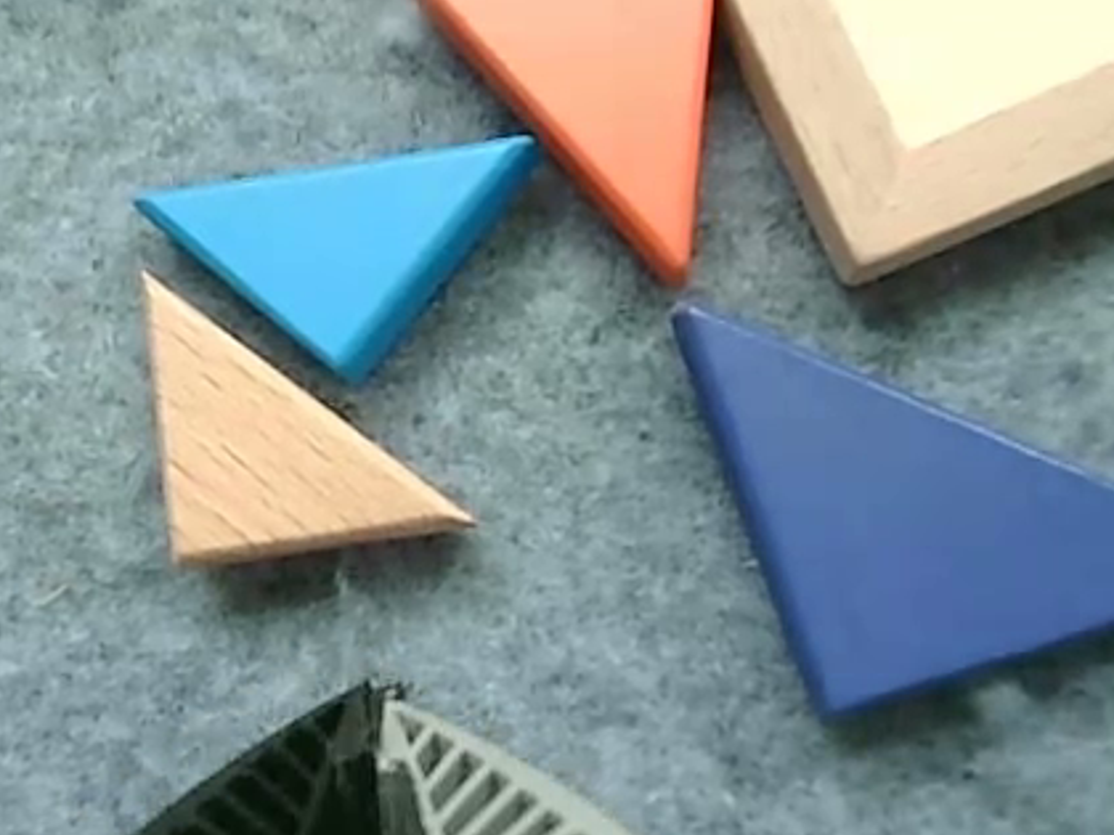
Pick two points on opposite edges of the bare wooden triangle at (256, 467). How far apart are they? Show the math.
Physical size ≈ 2.3 cm
Edges: (186, 561), (310, 396)
Apparent size = sqrt((310 - 186)^2 + (561 - 396)^2) = 206 px
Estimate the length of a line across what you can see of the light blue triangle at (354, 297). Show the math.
Physical size ≈ 2.4 cm
Edges: (335, 168), (366, 375)
Apparent size = sqrt((366 - 335)^2 + (375 - 168)^2) = 209 px
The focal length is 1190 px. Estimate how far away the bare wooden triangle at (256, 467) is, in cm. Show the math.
Distance from the camera = focal length * physical size / apparent size = 1190 * 2.3 / 206 = 13.3 cm
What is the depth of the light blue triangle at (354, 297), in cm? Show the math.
Distance from the camera = focal length * physical size / apparent size = 1190 * 2.4 / 209 = 13.7 cm
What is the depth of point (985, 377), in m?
0.132
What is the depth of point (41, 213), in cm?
15.1
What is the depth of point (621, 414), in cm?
13.8
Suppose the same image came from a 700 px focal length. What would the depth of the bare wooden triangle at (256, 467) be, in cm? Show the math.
Distance from the camera = focal length * physical size / apparent size = 700 * 2.3 / 206 = 7.8 cm
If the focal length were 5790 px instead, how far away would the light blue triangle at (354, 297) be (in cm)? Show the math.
Distance from the camera = focal length * physical size / apparent size = 5790 * 2.4 / 209 = 66.5 cm
